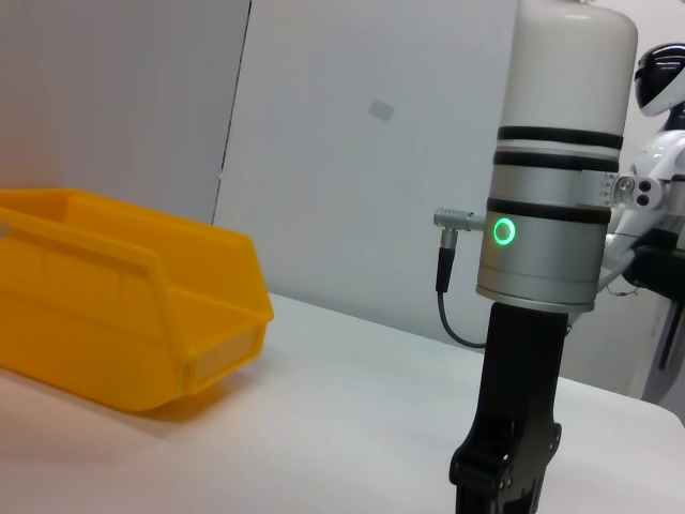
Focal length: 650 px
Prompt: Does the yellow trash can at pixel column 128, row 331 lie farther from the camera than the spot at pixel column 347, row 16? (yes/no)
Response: No

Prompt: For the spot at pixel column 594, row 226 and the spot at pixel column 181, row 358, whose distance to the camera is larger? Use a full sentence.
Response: Comparing the spot at pixel column 181, row 358 and the spot at pixel column 594, row 226, the more distant object is the spot at pixel column 181, row 358.

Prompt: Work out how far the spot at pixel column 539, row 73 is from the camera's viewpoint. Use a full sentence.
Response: Along the camera's viewing axis, the spot at pixel column 539, row 73 is 28.7 cm out.

